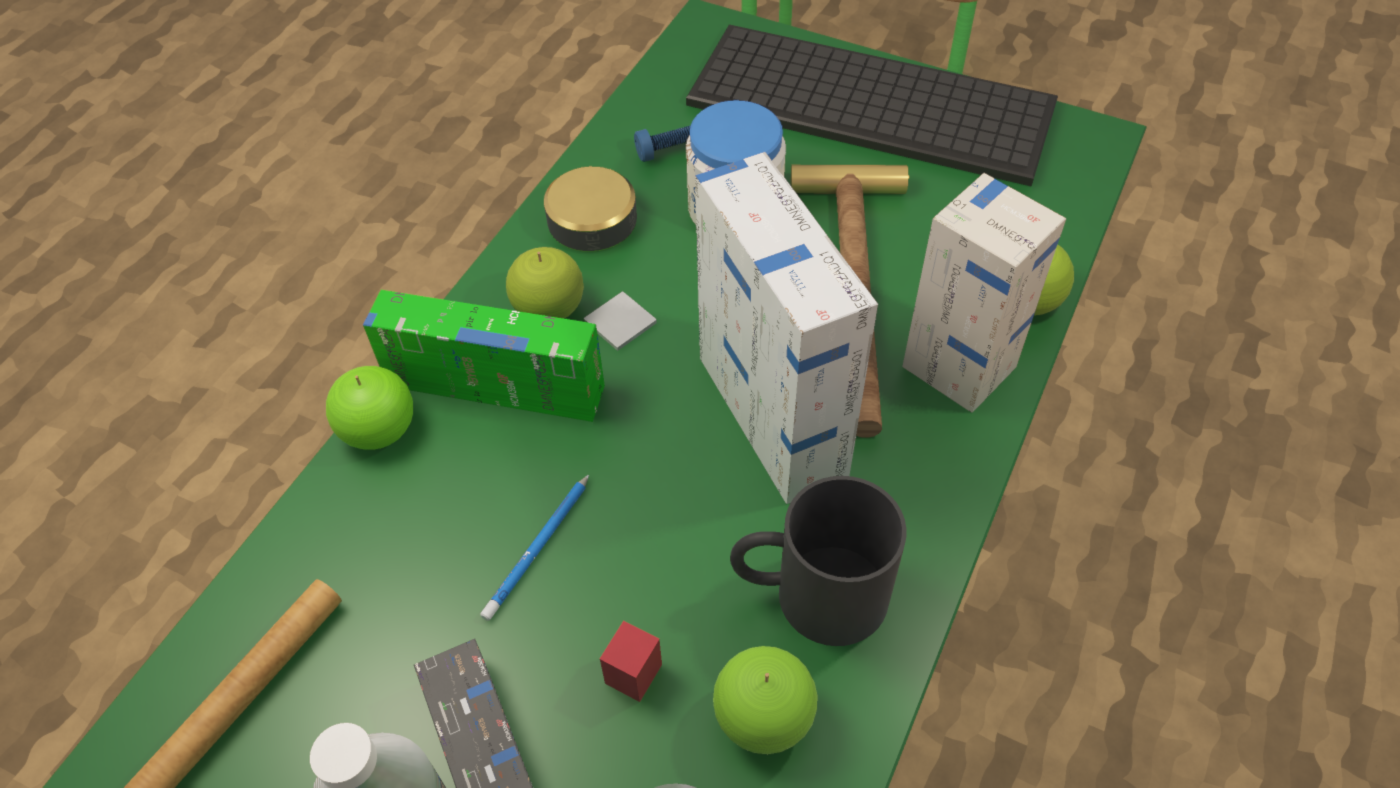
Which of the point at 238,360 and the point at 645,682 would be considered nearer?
the point at 645,682

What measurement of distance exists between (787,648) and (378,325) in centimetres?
40.6

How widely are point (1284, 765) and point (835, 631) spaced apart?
1111 millimetres

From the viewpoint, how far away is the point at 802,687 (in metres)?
0.750

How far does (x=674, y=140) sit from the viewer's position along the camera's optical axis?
1128 millimetres

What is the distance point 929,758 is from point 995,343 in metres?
0.909

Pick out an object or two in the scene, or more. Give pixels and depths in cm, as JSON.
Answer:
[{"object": "keyboard", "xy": [881, 103], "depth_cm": 115.7}, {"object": "can", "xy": [590, 209], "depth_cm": 104.8}]

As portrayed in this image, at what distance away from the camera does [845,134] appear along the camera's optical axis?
1.137 m

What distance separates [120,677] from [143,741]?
1.026 m

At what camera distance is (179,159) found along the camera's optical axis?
236.0 centimetres

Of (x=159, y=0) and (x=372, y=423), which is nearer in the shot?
(x=372, y=423)

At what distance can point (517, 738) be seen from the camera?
0.791 meters

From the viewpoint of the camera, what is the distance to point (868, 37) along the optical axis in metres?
2.562

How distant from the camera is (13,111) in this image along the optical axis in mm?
2459

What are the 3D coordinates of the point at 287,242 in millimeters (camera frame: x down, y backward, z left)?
(-294, -2213, 800)

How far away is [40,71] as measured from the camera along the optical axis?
8.330ft

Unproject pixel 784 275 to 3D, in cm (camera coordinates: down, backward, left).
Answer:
(-7.9, -75.6, -5.6)

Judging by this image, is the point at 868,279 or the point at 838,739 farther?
the point at 868,279
